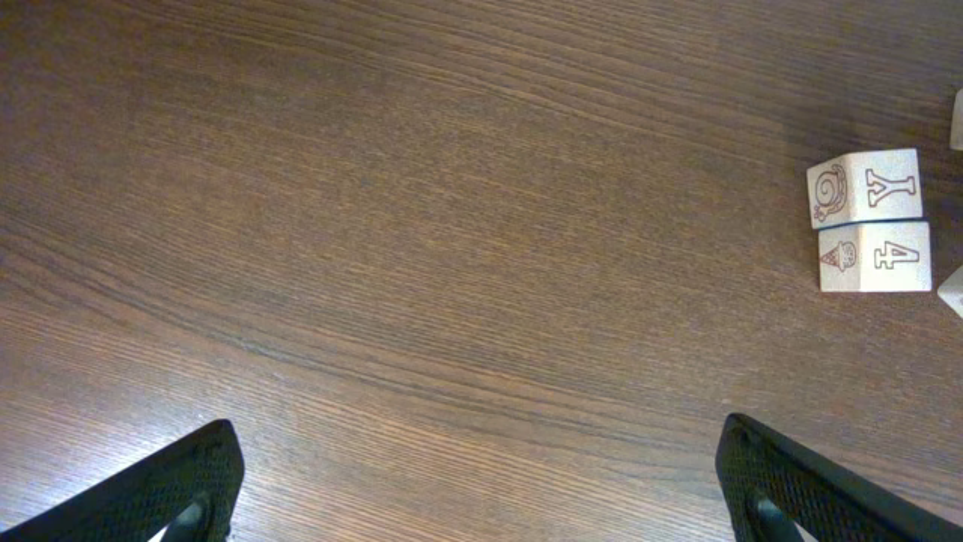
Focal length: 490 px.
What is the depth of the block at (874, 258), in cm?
21.6
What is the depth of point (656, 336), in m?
0.246
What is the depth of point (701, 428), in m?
0.242
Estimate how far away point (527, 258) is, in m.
0.252
